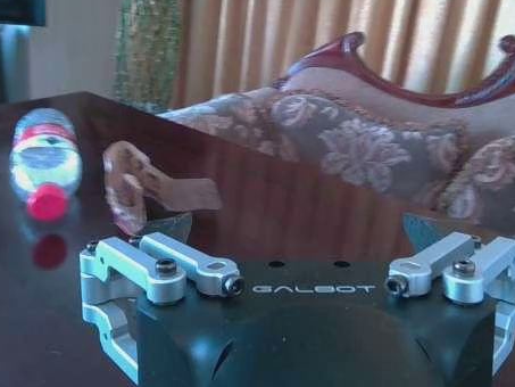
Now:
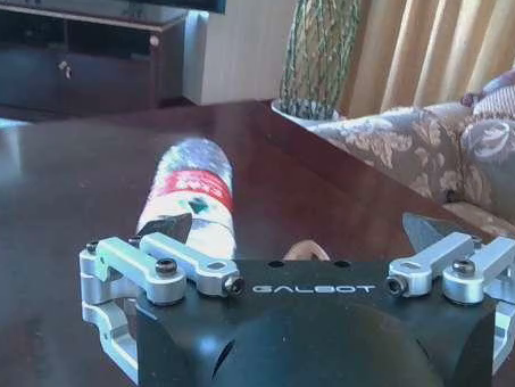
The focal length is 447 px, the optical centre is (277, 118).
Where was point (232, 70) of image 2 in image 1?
[61, 82]
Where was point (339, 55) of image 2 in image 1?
[166, 57]
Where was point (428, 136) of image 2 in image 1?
[244, 115]
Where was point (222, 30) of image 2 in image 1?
[45, 43]
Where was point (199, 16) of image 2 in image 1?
[18, 31]
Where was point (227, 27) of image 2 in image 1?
[51, 40]
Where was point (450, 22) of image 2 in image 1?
[260, 21]
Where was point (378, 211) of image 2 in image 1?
[181, 144]
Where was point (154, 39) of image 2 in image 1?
out of view
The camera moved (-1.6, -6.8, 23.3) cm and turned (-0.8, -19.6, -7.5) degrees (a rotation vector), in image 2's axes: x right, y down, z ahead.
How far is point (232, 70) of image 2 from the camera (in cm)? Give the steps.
Same point in image 1: (61, 82)
Lens distortion: small
Without the rotation = (61, 82) rotated by (0.8, 19.6, 7.5) degrees = (234, 63)
Disparity in y = 63 − 70 = -7 px, too small to triangulate
Depth by eye ≈ 277.6 cm
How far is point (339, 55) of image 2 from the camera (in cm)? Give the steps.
Same point in image 1: (166, 57)
Lens distortion: small
Without the rotation = (166, 57) rotated by (0.8, 19.6, 7.5) degrees = (330, 48)
Disparity in x = 330 − 339 = -9 px, too small to triangulate
Depth by eye ≈ 200.1 cm
